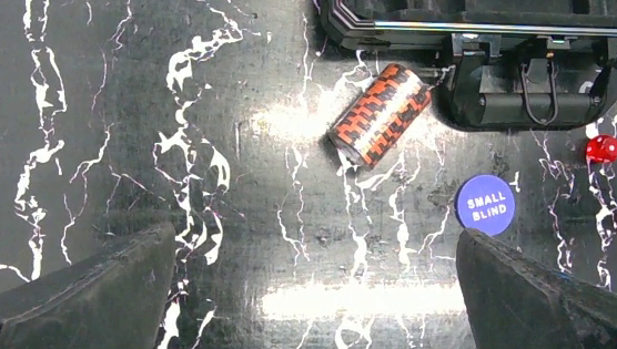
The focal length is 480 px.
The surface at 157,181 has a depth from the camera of 331 mm.
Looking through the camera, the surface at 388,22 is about 307 mm away.
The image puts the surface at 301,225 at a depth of 344 mm.
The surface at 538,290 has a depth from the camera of 93 mm.
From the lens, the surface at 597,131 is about 382 mm away.
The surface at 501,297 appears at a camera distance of 112 mm.
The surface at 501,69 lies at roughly 371 mm from the camera.
